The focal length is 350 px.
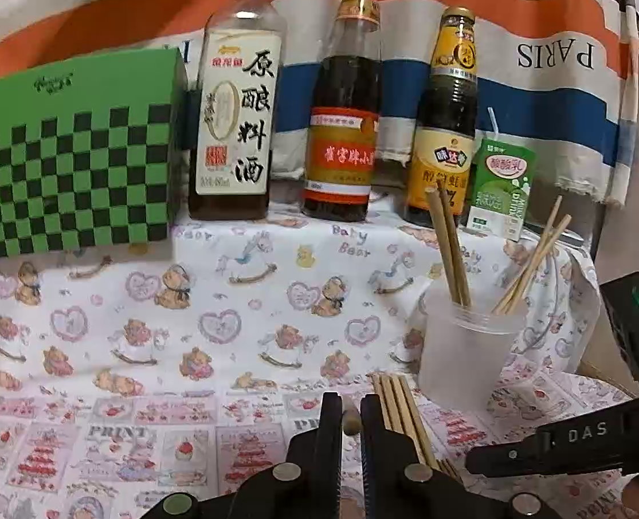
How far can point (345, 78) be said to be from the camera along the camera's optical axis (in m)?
0.28

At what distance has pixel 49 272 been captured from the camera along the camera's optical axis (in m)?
0.22

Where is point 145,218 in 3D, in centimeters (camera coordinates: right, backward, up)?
(-11.7, -21.7, 3.1)

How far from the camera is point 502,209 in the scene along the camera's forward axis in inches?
14.02

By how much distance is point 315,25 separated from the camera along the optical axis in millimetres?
278

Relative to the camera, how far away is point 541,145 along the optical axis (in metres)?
0.35

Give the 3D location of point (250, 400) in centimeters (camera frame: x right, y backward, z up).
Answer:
(-6.2, -28.7, -12.1)

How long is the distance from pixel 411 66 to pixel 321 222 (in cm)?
19.1

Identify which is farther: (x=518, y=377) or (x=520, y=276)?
(x=518, y=377)

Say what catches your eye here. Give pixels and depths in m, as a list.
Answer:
- tabletop (119, 343): 0.255 m
- frosted plastic cup (469, 349): 0.264 m
- green drink carton (500, 188): 0.352 m
- green checkered box (73, 160): 0.186 m

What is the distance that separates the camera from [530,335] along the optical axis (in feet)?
1.32

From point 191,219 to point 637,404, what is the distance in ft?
1.05

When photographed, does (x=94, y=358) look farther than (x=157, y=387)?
No

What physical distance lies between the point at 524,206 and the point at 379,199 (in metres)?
0.17

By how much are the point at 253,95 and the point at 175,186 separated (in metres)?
0.09

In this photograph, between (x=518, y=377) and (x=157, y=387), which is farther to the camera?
(x=518, y=377)

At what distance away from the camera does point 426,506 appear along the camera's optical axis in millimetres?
57

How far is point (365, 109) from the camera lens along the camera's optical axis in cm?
29.0
